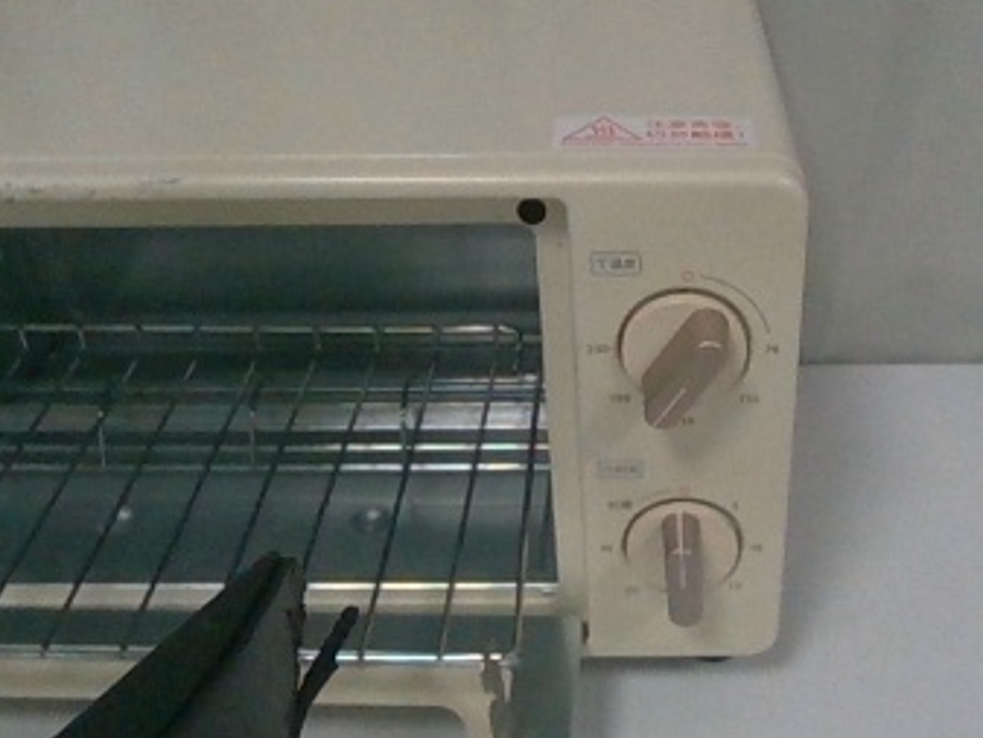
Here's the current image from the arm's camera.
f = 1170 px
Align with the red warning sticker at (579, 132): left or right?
left
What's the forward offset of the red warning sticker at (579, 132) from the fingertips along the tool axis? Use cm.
22.5
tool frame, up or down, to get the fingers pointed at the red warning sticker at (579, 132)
down
